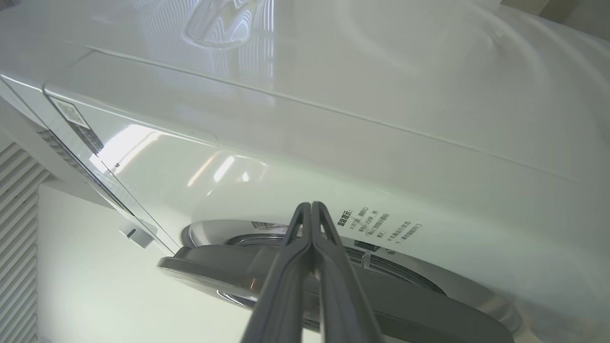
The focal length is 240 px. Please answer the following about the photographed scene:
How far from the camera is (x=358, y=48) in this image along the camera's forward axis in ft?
0.66

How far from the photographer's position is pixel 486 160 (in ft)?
0.47

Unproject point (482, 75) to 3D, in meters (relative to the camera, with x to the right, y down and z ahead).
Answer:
(0.157, -0.084, 0.199)

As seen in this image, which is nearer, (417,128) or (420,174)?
(420,174)

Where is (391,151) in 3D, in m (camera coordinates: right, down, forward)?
(0.054, -0.012, 0.142)

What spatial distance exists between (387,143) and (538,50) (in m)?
0.27

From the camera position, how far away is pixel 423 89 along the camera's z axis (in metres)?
0.18

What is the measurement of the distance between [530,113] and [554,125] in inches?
0.75

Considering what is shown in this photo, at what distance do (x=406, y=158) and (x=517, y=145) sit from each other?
85 millimetres

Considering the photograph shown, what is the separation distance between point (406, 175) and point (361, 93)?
7.0 centimetres

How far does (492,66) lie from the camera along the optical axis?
21.2 centimetres

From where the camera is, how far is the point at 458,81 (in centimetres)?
18.9

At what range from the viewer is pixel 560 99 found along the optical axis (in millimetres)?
197

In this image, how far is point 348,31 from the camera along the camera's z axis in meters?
0.22

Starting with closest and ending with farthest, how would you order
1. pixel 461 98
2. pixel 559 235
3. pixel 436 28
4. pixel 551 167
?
pixel 559 235 < pixel 551 167 < pixel 461 98 < pixel 436 28

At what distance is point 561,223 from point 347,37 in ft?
0.66

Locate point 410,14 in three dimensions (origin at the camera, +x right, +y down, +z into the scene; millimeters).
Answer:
(124, -182, 265)

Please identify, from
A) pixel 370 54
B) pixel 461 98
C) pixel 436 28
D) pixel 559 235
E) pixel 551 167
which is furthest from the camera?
pixel 436 28

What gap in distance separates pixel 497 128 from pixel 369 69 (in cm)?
10.2

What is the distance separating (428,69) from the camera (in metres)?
0.20

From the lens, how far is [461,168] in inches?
5.44

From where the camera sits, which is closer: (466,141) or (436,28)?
(466,141)

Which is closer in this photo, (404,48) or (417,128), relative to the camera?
(417,128)
